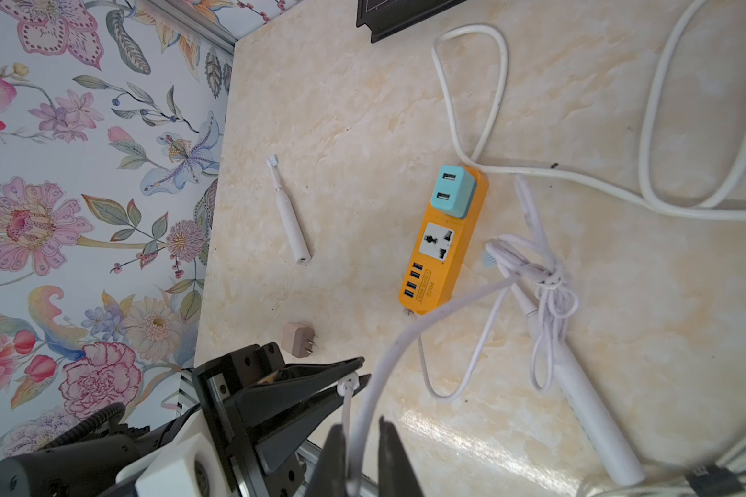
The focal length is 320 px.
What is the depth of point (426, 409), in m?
0.378
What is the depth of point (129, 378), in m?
0.676
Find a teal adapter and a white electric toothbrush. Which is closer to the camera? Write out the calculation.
Teal adapter: pixel (454, 189), depth ≈ 30.3 cm
White electric toothbrush: pixel (291, 223), depth ≈ 52.7 cm
Compare the depths: 30.3 < 52.7
Closer: teal adapter
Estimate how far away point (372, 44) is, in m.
0.484
